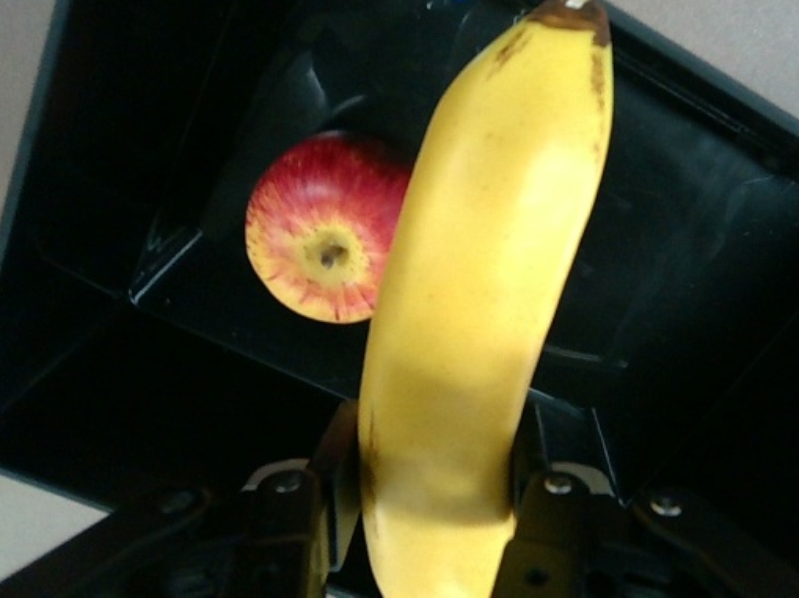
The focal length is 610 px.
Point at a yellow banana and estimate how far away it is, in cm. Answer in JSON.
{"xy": [479, 316], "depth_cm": 12.1}
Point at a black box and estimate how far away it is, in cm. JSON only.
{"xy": [80, 159], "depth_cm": 19.7}
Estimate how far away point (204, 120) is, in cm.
26.5
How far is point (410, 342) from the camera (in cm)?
12.6
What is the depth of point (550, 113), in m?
0.113
